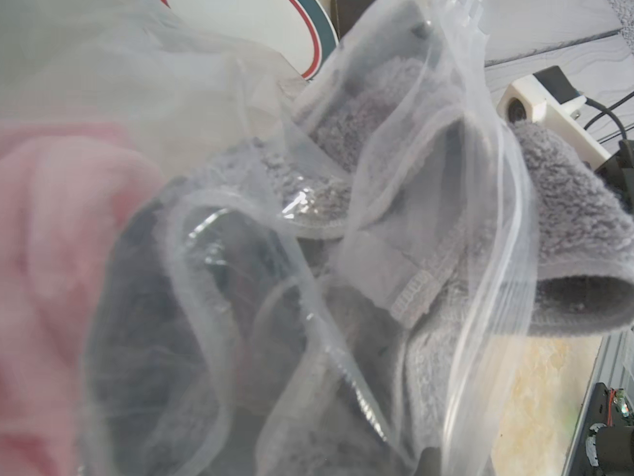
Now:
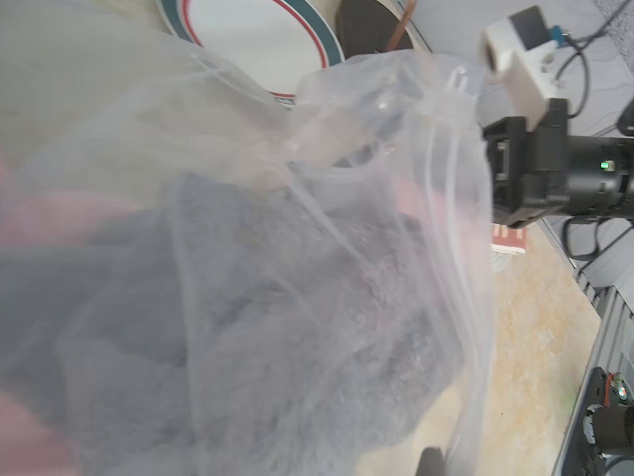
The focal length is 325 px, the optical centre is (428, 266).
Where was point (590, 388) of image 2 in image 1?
[592, 405]
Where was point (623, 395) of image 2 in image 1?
[625, 412]
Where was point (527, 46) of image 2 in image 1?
moved
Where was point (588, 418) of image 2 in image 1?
[591, 439]
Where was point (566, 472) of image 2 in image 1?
out of view
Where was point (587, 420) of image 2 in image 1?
[590, 441]
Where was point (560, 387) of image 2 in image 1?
[561, 404]
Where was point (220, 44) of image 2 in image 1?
[198, 18]
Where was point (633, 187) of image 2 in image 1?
moved
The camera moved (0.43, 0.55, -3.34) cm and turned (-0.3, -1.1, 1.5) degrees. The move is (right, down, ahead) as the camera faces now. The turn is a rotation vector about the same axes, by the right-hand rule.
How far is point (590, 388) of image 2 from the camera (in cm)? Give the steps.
Same point in image 1: (592, 405)
Lens distortion: small, but non-square pixels can throw off triangulation
Depth ≈ 53.5 cm
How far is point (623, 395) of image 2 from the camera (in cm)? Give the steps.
Same point in image 1: (625, 412)
Lens distortion: small, but non-square pixels can throw off triangulation
Depth ≈ 57.7 cm
